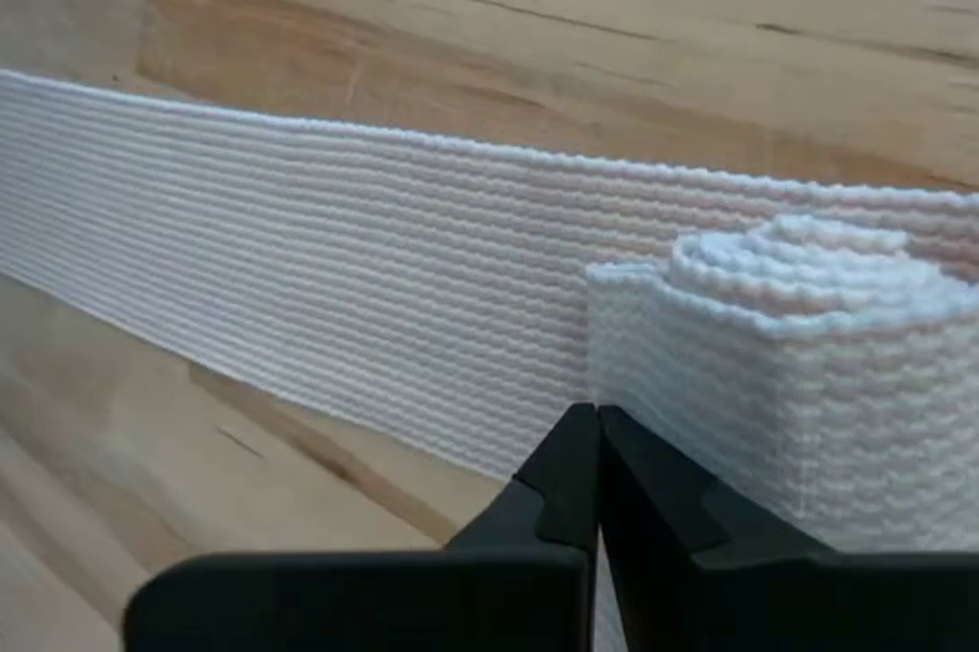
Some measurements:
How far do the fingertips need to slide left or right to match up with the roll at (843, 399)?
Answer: right: 3.3 centimeters
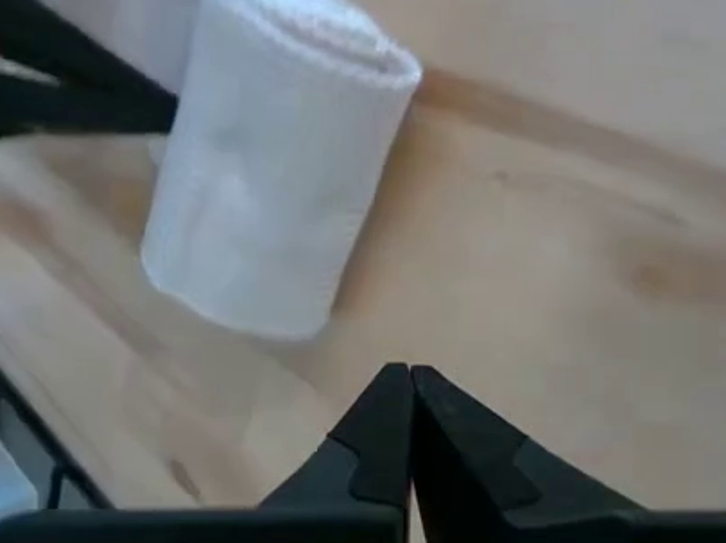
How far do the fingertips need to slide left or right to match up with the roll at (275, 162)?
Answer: left: 2.9 centimeters
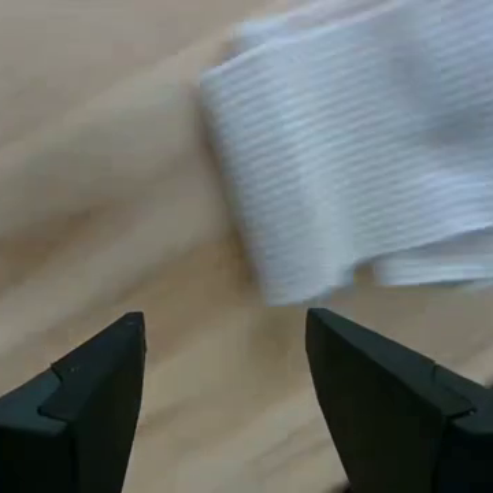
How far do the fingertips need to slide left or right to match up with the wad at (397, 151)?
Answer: right: 6.3 centimeters
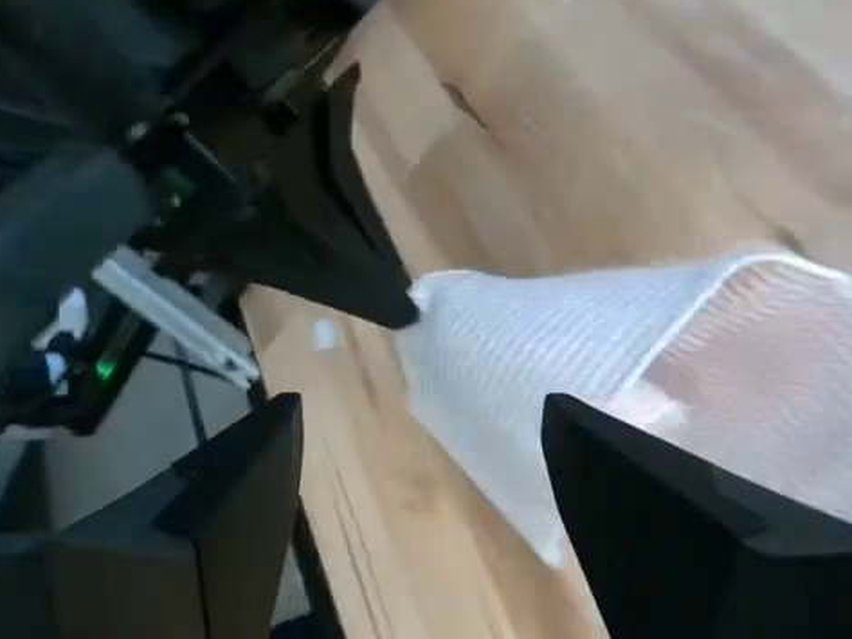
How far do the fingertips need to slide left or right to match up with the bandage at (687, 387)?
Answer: right: 8.6 centimeters
